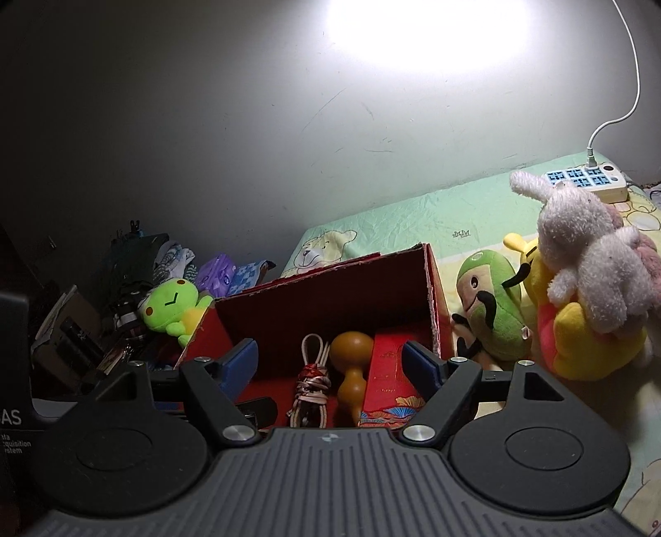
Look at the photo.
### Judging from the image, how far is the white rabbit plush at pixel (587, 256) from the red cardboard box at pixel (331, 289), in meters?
I get 0.260 meters.

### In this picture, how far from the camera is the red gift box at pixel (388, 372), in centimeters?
It's roughly 29.3 centimeters from the lens.

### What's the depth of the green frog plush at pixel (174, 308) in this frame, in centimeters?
Roughly 54.4 centimeters from the viewpoint.

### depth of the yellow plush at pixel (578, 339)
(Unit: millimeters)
The camera is 173 millimeters from the yellow plush at pixel (578, 339).

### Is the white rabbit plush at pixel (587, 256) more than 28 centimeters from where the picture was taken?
no

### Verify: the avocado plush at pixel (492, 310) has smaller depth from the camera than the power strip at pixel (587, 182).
yes

